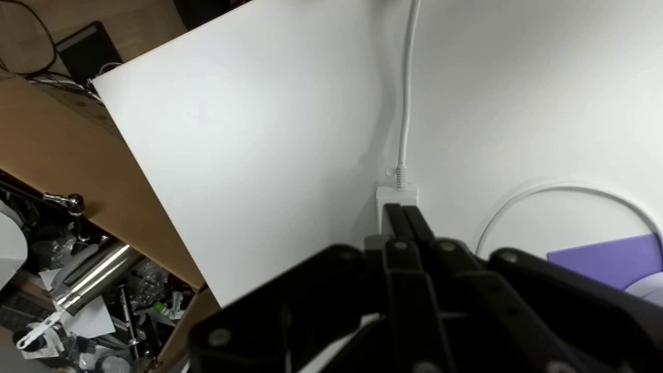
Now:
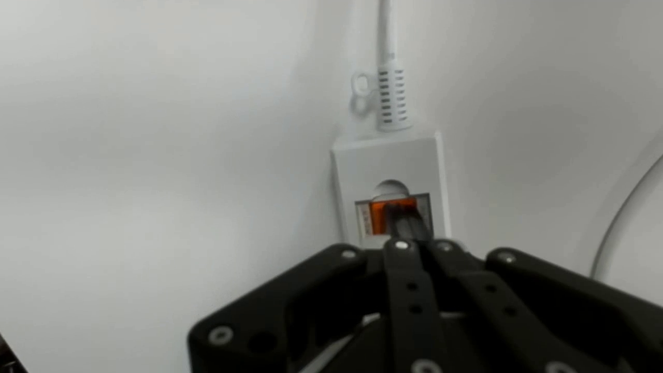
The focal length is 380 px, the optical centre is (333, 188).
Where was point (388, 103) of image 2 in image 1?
[399, 180]
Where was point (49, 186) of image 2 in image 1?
[237, 197]
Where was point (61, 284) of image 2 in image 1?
[235, 241]
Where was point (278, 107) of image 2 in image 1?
[351, 172]
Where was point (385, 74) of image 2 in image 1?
[399, 169]
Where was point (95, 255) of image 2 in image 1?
[255, 229]
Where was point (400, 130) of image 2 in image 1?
[403, 191]
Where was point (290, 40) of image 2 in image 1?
[359, 147]
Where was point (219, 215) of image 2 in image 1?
[319, 215]
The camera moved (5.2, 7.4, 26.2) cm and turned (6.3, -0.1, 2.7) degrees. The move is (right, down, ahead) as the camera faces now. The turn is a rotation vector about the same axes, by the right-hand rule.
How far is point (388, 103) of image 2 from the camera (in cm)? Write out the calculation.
Same point in image 1: (399, 180)
Lens distortion: small
Without the rotation = (399, 180) rotated by (-6.3, 0.1, -2.7) degrees = (400, 219)
Shift in y = 219 - 103 = 116 px
Pixels from centre = 219 - 188 = 31 px
Depth = (focal length * move down - pixels from centre * move ahead) / shift = (380 * 7.4 - 31 * 26.2) / 116 = (2812 - 812.2) / 116 = 1999.8 / 116 = 17.2 cm
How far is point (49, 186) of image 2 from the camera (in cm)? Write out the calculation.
Same point in image 1: (237, 197)
Lens distortion: small
Without the rotation = (237, 197) rotated by (-6.3, 0.1, -2.7) degrees = (238, 244)
Shift in x = 238 - 49 = 189 px
Pixels from centre = 238 - 333 = -95 px
Depth = (focal length * move right - pixels from centre * move ahead) / shift = (380 * 5.2 - (-95) * 26.2) / 189 = (1976 - (-2489)) / 189 = 4465 / 189 = 23.6 cm
